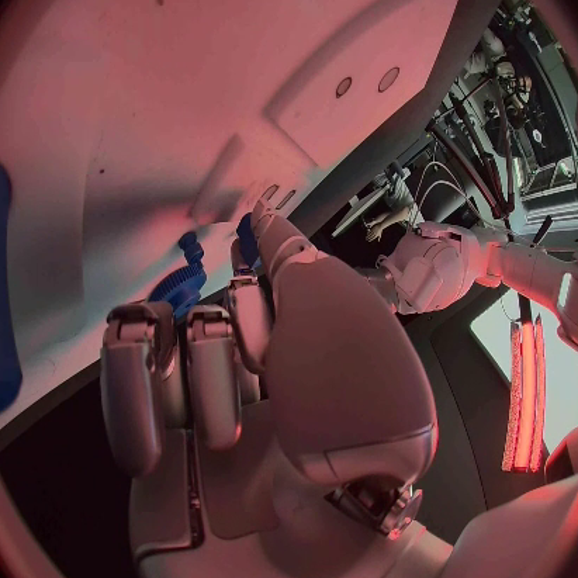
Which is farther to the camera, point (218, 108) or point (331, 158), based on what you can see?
point (331, 158)

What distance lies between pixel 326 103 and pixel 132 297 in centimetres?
17.1

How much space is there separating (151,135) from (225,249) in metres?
0.145

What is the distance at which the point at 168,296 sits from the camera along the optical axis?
13.8 cm

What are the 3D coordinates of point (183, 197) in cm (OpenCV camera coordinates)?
(-5.7, -3.9, 8.8)

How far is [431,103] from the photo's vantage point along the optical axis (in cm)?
21.9

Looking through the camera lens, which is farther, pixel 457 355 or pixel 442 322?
pixel 442 322

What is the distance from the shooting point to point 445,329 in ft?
6.015

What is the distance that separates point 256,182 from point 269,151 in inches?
0.77

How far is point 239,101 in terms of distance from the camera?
6.5 centimetres

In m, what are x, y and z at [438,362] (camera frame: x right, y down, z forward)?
(1.602, 0.636, 1.612)

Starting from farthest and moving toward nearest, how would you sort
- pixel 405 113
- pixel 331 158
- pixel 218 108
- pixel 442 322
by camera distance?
pixel 442 322 → pixel 405 113 → pixel 331 158 → pixel 218 108

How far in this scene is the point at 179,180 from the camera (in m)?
0.077

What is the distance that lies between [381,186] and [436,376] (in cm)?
157.6

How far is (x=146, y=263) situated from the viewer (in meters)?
0.104

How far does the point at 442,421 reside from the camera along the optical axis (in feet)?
3.740

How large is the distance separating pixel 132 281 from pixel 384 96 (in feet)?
0.727

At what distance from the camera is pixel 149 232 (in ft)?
0.283

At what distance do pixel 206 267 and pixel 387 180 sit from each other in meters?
1.552

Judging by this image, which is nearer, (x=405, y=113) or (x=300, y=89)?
(x=300, y=89)

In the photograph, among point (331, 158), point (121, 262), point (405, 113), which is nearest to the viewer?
point (121, 262)

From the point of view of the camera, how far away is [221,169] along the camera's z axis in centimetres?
8.8

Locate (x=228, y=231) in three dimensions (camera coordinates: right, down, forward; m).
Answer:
(-0.054, -0.042, 0.163)
